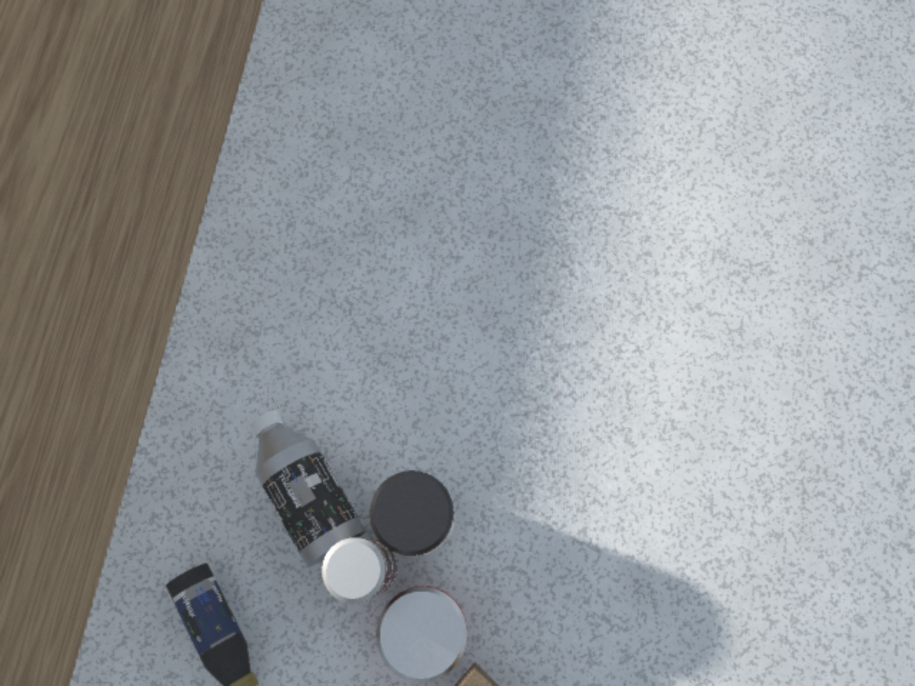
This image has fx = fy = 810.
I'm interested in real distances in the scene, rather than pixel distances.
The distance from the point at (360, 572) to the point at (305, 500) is 11.3cm.
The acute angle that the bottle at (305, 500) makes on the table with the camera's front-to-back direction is 30 degrees.
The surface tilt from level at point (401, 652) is 0 degrees.
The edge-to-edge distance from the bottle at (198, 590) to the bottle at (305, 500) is 8.3cm.
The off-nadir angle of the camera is 15 degrees.
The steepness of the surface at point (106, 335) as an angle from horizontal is 90 degrees.
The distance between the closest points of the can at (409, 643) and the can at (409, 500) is 2.8cm.
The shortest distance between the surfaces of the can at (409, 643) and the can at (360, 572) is 1.0cm.
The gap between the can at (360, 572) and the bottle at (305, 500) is 0.4cm.
